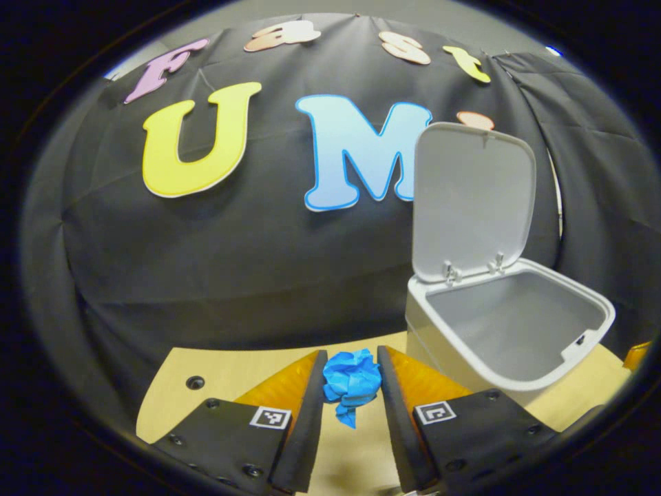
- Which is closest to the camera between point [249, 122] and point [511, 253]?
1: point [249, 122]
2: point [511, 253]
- 2
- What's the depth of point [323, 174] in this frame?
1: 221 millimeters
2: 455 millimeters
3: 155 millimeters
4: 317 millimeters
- 2
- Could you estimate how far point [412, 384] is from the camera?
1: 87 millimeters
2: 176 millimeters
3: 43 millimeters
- 1
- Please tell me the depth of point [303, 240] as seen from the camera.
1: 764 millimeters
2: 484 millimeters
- 2
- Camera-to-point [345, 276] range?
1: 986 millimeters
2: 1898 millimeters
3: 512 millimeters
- 3
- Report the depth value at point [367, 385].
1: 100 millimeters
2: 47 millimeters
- 1
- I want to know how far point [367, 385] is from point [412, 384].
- 26 millimeters
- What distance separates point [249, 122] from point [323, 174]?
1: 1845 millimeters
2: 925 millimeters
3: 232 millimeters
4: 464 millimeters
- 3
